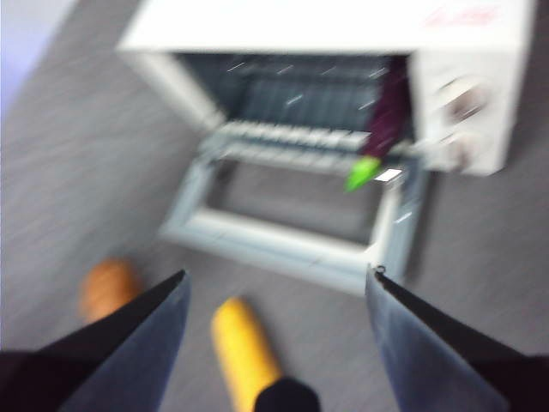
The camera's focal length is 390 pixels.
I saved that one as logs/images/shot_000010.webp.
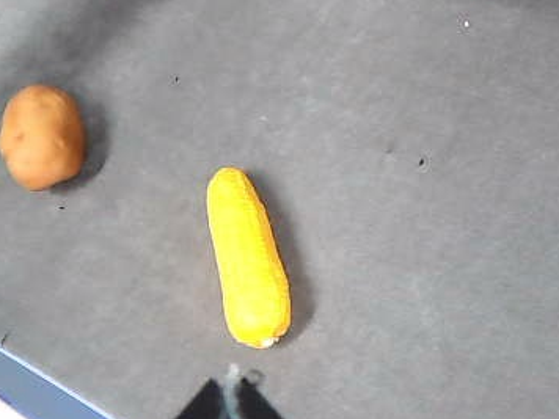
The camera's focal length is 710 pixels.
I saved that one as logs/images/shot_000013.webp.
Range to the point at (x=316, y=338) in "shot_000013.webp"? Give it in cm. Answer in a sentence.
The point at (x=316, y=338) in "shot_000013.webp" appears at a camera distance of 46.3 centimeters.
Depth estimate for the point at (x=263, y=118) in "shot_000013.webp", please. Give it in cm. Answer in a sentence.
The range from the camera to the point at (x=263, y=118) in "shot_000013.webp" is 55.3 centimeters.
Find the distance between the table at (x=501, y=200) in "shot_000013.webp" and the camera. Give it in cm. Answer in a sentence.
The range from the camera to the table at (x=501, y=200) in "shot_000013.webp" is 47.5 centimeters.
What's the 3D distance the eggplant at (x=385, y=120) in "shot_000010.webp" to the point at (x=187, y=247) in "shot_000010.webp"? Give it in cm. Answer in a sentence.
The eggplant at (x=385, y=120) in "shot_000010.webp" and the point at (x=187, y=247) in "shot_000010.webp" are 30.7 centimeters apart.
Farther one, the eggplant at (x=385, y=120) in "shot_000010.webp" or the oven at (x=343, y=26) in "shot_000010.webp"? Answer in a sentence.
Of the eggplant at (x=385, y=120) in "shot_000010.webp" and the oven at (x=343, y=26) in "shot_000010.webp", the one farther from the camera is the eggplant.
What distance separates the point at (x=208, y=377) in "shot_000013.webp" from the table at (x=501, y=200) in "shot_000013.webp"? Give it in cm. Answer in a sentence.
The estimated distance from the table at (x=501, y=200) in "shot_000013.webp" to the point at (x=208, y=377) in "shot_000013.webp" is 22.6 centimeters.
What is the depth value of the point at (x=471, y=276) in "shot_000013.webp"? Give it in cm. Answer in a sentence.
The scene depth at the point at (x=471, y=276) in "shot_000013.webp" is 45.6 centimeters.
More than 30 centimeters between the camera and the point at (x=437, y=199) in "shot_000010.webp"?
yep
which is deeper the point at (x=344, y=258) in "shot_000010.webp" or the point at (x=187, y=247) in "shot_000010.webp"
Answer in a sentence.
Out of the point at (x=344, y=258) in "shot_000010.webp" and the point at (x=187, y=247) in "shot_000010.webp", the one further from the camera is the point at (x=187, y=247) in "shot_000010.webp".
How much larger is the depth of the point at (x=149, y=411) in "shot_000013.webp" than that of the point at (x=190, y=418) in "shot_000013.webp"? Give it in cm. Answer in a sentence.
The range offset of the point at (x=149, y=411) in "shot_000013.webp" beyond the point at (x=190, y=418) in "shot_000013.webp" is 36.0 centimeters.
